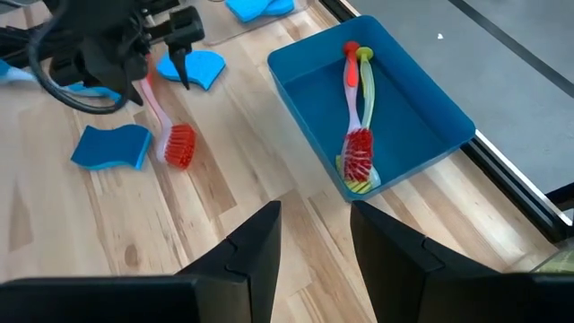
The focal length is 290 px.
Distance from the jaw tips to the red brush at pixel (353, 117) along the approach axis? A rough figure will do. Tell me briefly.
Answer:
Approx. 301 millimeters.
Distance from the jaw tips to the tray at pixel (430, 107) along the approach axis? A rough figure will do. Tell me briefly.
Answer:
Approx. 320 millimeters.
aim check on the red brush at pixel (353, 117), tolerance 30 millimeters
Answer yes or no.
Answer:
no
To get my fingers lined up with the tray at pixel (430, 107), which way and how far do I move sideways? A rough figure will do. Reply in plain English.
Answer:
186 millimeters to the right to line up with the tray at pixel (430, 107).
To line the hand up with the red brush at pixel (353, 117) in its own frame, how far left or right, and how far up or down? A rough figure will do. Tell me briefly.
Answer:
Go 72 millimeters to the right and 29 millimeters down.
